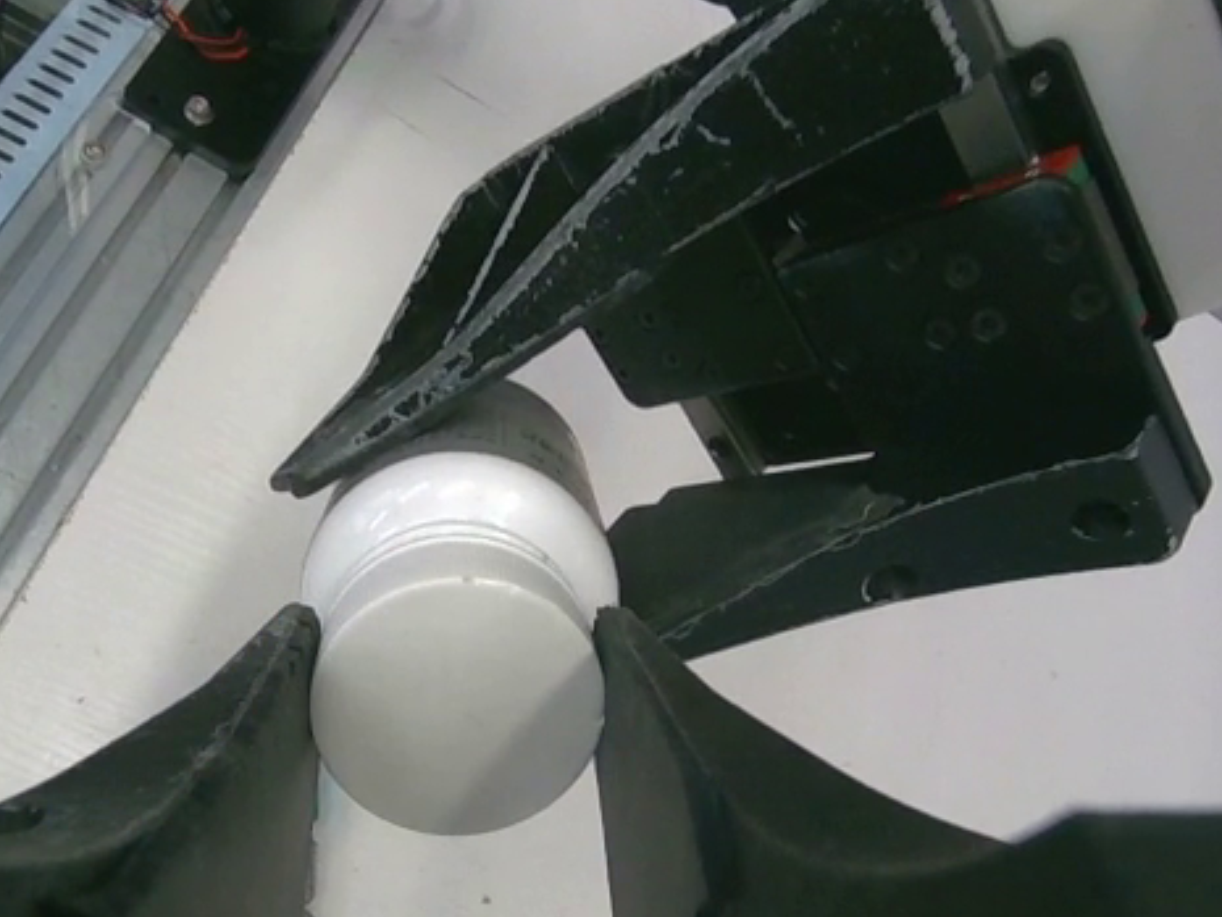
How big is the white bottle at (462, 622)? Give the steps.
Physical span ≈ 6.2 cm
Edges: (447, 423), (479, 832)
Span in pixels = sqrt((479 - 447)^2 + (832 - 423)^2) = 410 px
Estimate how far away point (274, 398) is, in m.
0.47
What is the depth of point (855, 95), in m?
0.14
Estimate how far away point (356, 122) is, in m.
0.53
